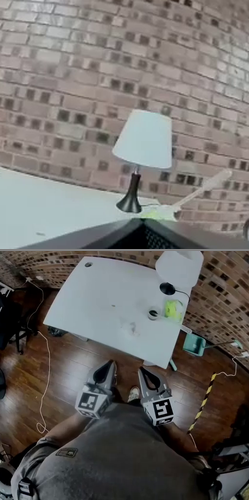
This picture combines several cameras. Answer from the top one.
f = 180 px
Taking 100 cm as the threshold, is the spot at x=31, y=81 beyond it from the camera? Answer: no
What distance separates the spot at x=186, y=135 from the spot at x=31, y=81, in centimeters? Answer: 75.2 cm
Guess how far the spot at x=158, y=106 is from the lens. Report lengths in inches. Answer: 31.4 in
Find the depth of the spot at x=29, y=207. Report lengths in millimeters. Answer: 477 mm
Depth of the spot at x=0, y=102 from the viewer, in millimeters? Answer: 736 mm
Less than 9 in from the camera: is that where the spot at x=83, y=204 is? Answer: no
